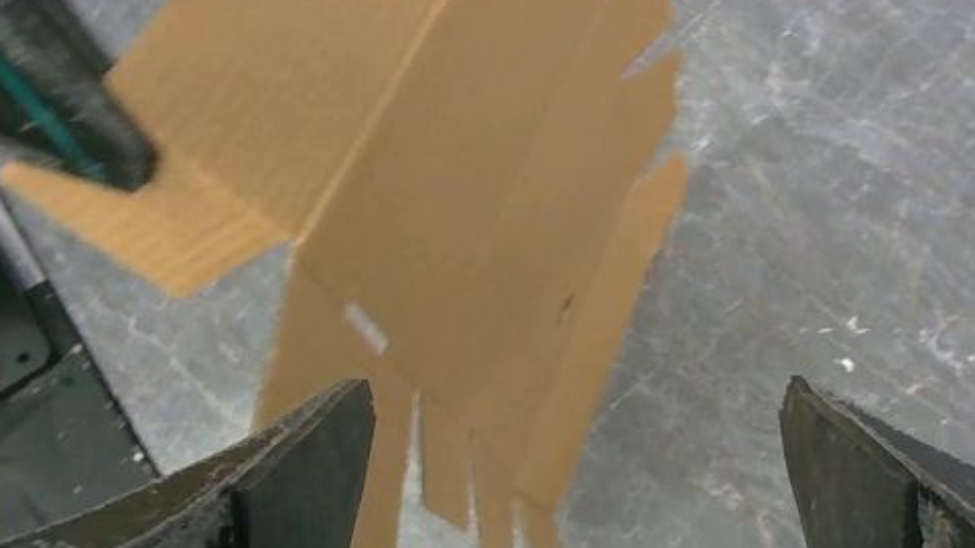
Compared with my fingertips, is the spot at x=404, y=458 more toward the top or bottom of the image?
Bottom.
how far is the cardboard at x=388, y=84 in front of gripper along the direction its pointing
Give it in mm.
81 millimeters.
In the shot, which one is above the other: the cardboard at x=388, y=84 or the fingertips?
The cardboard at x=388, y=84.
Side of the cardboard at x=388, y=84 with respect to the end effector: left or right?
Left.
